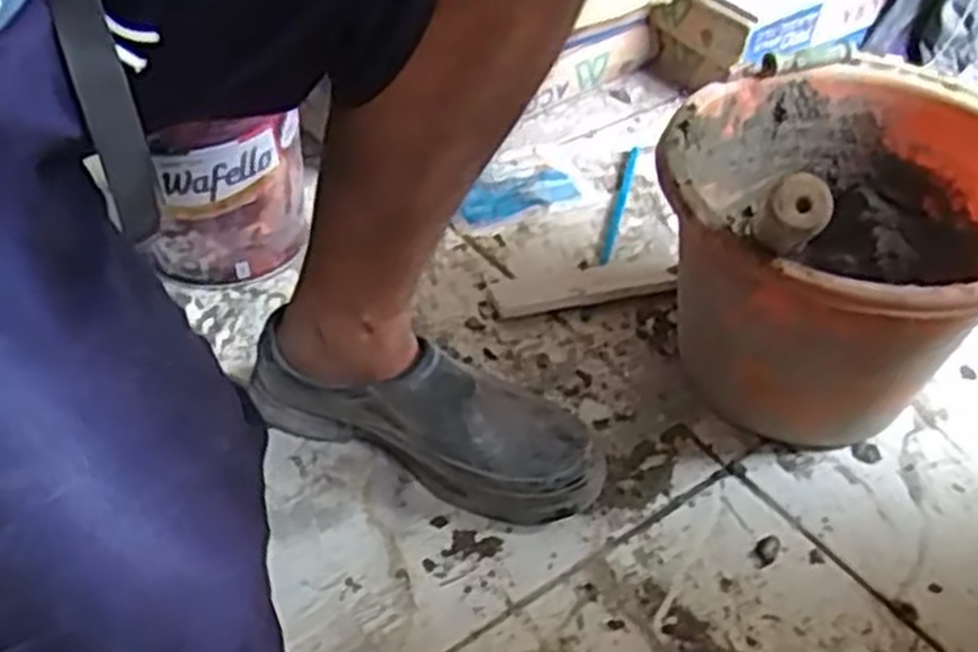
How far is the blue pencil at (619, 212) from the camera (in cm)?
93.1
